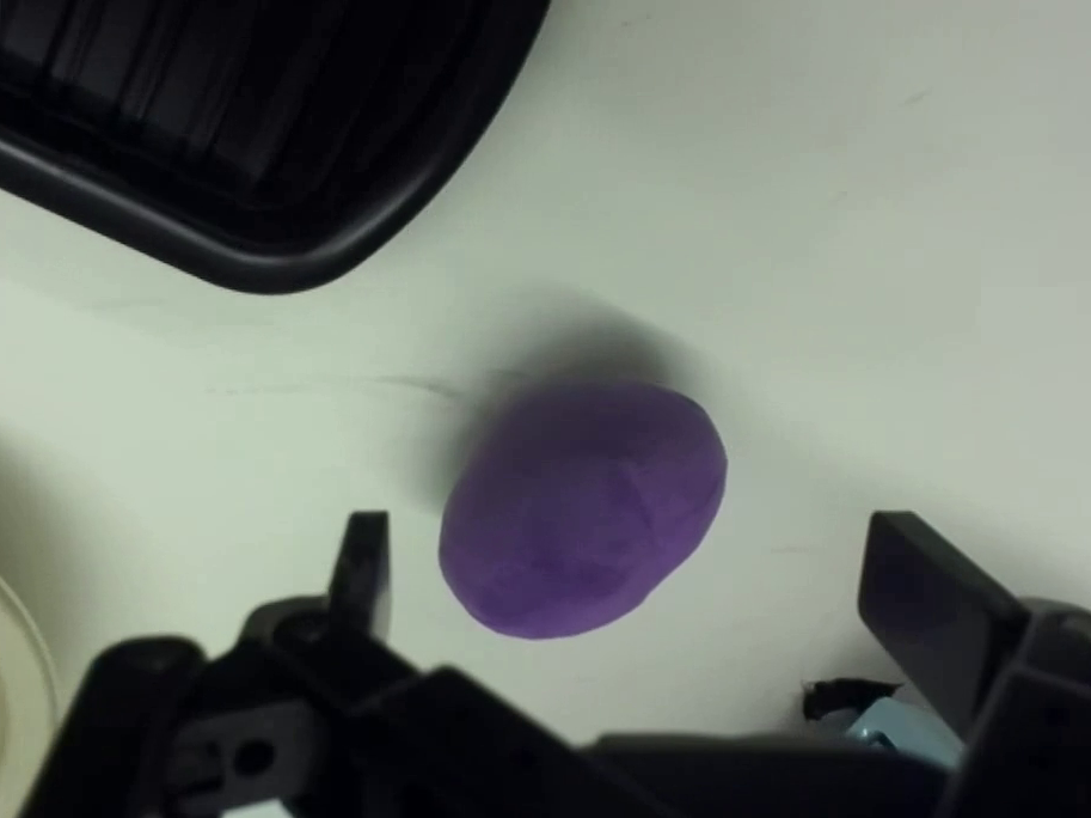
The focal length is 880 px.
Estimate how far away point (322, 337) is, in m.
0.256
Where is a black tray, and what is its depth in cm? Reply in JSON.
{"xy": [240, 133], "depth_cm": 22.3}
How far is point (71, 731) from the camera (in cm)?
9.6
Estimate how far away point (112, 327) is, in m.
0.243
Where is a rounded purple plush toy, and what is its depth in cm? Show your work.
Pixel: (586, 498)
Opposite edges: (469, 612), (683, 397)
Apparent size = √((683 − 469)² + (612 − 397)²) = 303 px
Real size ≈ 8.6 cm
Depth = focal length × real size / apparent size = 880 × 8.6 / 303 = 25.0 cm
